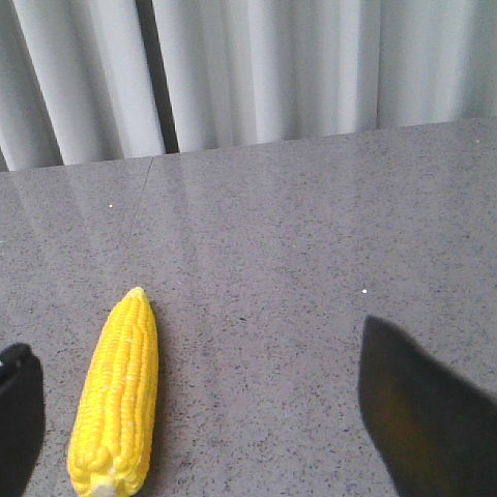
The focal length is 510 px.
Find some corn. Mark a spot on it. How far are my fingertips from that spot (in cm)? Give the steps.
Where the fingertips would meet: pixel (207, 376), depth ≈ 11.7 cm
Corn: pixel (118, 399), depth ≈ 31.5 cm
Ahead = object depth - fingertip depth = 31.5 - 11.7 = 19.8 cm
Right of the fingertips ≈ -5.0 cm
Down from the fingertips ≈ 6.8 cm
Distance = √(ahead² + right² + down²) = √(19.8² + (-5.0)² + 6.8²) = 21.5 cm
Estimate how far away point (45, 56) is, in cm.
69.8
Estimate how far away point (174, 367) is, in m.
0.397
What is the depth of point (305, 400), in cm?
35.5
